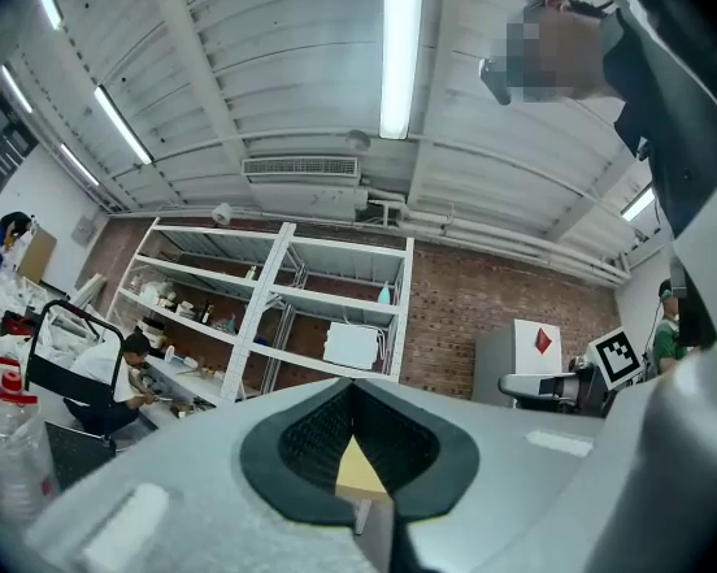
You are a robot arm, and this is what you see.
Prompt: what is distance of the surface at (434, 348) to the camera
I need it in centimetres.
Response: Estimated at 173.2 centimetres.

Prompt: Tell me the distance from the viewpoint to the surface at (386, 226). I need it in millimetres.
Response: Depth: 2041 millimetres.

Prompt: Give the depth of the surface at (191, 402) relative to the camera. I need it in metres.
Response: About 1.124 metres.

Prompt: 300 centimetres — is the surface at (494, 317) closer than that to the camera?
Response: Yes.

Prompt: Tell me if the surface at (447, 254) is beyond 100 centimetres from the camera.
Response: Yes.

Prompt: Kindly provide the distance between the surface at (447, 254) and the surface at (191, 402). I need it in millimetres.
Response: Best guess: 2847 millimetres.

